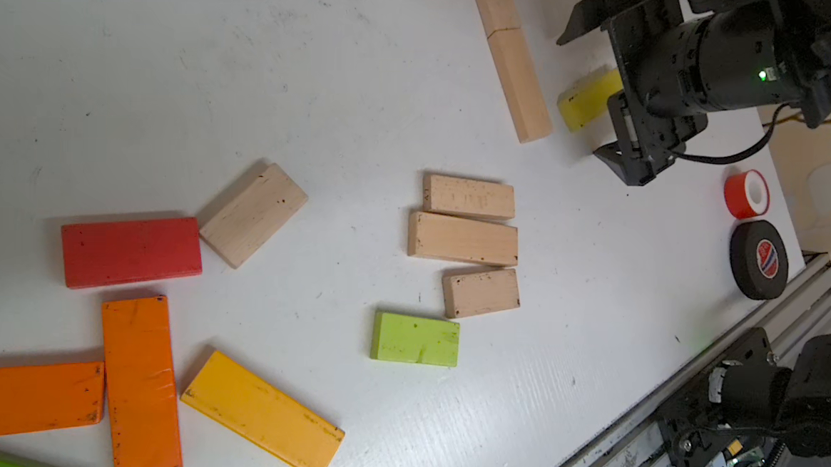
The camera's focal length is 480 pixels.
[INFO] the yellow plank at (225, 391) length: 88 mm
[INFO] the yellow plank at (225, 391) camera range: 261 mm
